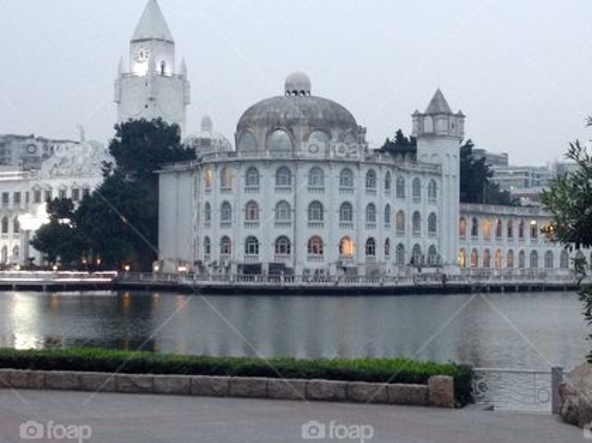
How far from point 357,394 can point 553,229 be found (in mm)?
8401

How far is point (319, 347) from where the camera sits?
1758 inches

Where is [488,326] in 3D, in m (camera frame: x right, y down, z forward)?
(9.58, 5.24, 58.99)

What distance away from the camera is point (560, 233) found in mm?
22971

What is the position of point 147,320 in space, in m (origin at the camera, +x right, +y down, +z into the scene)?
(-7.73, 5.18, 61.82)

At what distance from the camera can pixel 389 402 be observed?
16.1m

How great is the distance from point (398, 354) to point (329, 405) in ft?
85.2

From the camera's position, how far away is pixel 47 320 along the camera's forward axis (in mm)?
59850

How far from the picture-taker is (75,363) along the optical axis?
1767 cm

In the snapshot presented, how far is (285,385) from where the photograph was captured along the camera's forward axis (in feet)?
54.0

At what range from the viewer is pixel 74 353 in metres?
17.8

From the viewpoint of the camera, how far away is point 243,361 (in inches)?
676

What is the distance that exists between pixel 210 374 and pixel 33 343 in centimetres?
2863

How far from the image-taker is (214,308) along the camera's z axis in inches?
3024

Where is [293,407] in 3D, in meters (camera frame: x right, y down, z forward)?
(-0.03, 2.44, 15.59)
